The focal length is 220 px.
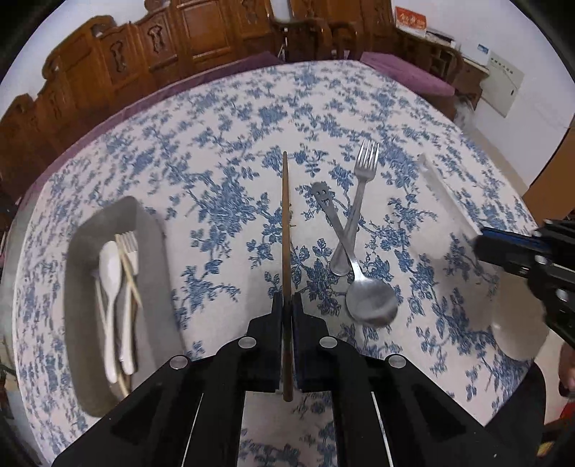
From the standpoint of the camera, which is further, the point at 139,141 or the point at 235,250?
the point at 139,141

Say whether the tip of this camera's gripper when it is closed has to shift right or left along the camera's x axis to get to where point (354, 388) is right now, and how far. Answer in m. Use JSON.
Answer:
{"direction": "right", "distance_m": 0.021}

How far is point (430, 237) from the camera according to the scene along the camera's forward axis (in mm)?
202

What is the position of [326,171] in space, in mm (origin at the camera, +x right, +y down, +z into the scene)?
(46, -86, 249)

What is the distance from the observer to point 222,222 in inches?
8.81

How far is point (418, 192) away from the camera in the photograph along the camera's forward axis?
0.758ft

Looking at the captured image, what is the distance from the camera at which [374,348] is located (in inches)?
6.28

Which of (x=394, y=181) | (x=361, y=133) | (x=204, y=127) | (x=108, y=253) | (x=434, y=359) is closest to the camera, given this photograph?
(x=434, y=359)

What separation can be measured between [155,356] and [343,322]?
5.89 inches

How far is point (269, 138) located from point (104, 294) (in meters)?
0.297

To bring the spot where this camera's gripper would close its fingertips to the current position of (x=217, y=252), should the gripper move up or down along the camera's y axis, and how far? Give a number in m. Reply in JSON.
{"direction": "up", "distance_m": 0.027}

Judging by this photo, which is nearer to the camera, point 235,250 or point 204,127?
point 235,250

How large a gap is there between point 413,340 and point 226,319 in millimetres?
167

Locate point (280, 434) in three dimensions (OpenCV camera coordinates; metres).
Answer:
(-0.006, 0.154, 0.130)

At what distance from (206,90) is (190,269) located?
1.474 feet

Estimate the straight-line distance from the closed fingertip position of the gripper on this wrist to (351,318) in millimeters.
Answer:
75

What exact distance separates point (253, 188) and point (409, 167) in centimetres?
20.5

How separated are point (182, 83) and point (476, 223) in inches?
45.56

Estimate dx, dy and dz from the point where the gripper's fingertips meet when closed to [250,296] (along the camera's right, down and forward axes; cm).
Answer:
(-3.1, 1.1, 5.6)

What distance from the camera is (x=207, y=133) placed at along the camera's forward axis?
30.6 centimetres

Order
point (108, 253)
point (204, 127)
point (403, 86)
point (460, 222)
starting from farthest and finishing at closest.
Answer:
point (403, 86) → point (204, 127) → point (108, 253) → point (460, 222)

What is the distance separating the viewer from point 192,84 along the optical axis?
2.291 ft

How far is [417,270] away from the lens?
0.188m

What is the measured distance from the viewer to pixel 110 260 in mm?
189

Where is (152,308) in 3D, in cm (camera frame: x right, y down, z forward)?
(-10.6, 5.0, 14.5)

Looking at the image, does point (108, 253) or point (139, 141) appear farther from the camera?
point (139, 141)

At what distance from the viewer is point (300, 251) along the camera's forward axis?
0.204 metres
